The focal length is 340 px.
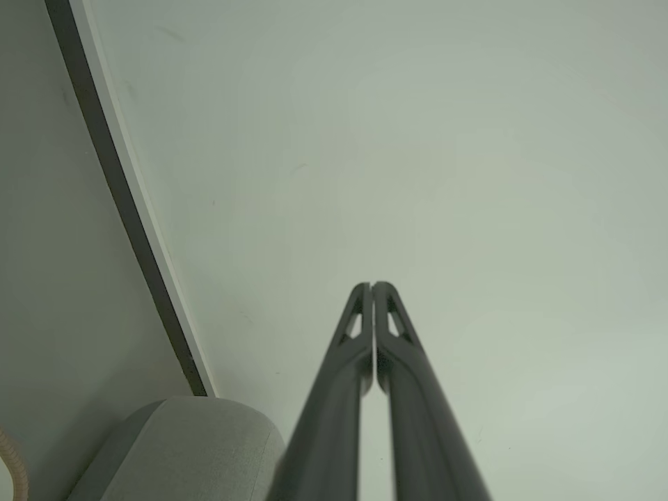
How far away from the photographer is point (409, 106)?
563 mm

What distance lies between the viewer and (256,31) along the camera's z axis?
0.54m

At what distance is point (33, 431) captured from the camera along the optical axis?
0.52m

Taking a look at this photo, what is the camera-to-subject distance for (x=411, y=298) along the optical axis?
0.74m

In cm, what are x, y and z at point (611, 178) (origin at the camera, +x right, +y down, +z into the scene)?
(50.6, -13.3, 57.4)

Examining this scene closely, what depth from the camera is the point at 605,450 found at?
0.93 m

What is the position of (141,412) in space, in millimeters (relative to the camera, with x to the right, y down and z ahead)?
(-388, 328, 697)

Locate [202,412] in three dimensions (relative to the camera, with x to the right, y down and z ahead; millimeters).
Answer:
(-255, 318, 669)

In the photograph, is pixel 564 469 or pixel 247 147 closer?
pixel 247 147

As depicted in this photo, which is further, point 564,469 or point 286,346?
point 564,469

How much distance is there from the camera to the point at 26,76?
52.3 cm

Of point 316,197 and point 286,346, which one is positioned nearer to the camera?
point 316,197

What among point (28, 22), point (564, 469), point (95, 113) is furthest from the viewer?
point (564, 469)

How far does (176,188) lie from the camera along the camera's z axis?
0.68 metres

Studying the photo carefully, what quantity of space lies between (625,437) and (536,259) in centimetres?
74.6

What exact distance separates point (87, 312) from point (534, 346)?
3.110 feet

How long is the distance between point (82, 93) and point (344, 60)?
0.45 m

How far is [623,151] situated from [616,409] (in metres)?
0.74

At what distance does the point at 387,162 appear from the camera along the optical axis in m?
0.61

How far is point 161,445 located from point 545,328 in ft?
2.73

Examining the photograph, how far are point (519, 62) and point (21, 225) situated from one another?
78.8 centimetres

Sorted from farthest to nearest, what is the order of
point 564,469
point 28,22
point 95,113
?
point 564,469 → point 95,113 → point 28,22

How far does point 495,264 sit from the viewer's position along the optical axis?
68.5 centimetres
